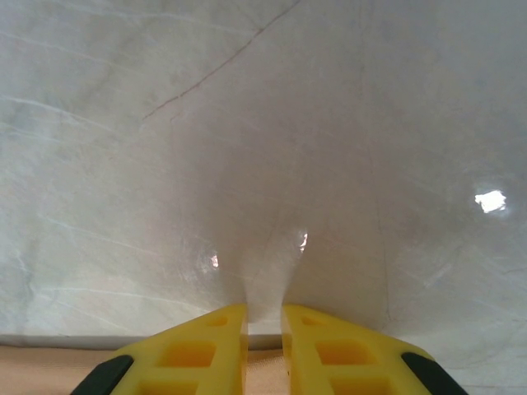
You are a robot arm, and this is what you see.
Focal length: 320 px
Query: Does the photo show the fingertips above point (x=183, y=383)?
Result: yes
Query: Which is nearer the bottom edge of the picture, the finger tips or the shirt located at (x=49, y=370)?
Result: the shirt located at (x=49, y=370)
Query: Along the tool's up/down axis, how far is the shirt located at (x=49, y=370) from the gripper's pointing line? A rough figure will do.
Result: 40 millimetres down
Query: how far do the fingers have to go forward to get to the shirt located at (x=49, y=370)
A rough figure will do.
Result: around 12 millimetres
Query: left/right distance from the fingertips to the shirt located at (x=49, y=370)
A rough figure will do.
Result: 81 millimetres to the left
